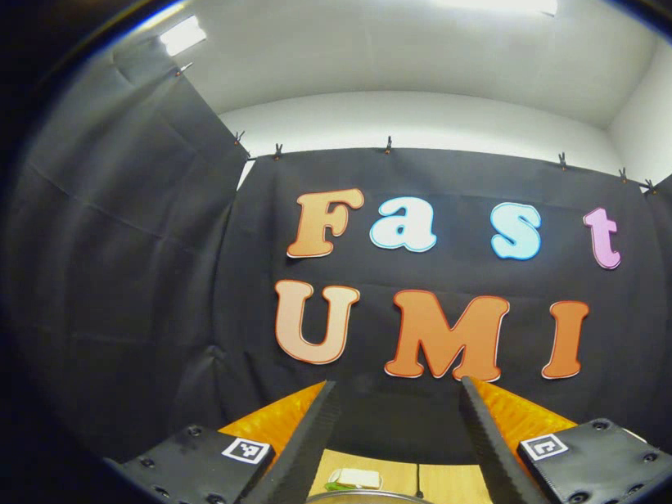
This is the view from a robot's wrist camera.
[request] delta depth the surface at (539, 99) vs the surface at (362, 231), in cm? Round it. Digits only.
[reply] 54
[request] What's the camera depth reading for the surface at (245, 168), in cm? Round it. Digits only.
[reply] 127
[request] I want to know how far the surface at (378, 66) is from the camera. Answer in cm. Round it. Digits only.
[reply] 169
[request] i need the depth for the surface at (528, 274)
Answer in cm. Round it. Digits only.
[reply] 61
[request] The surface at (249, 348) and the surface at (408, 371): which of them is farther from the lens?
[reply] surface at (249, 348)
